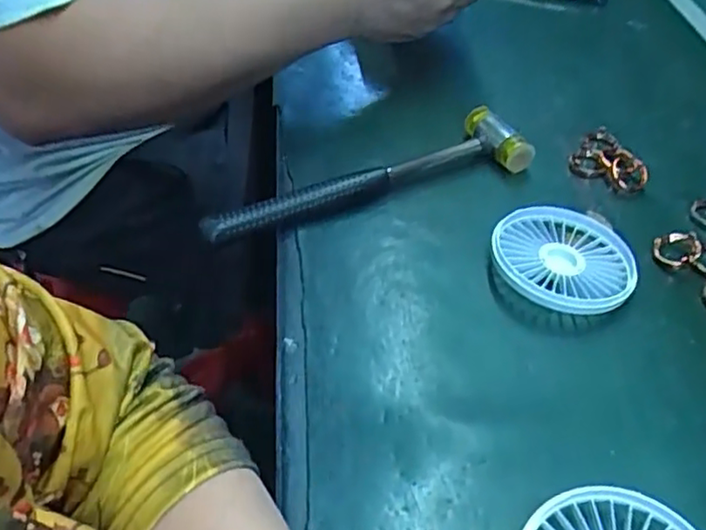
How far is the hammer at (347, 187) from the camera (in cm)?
47.3
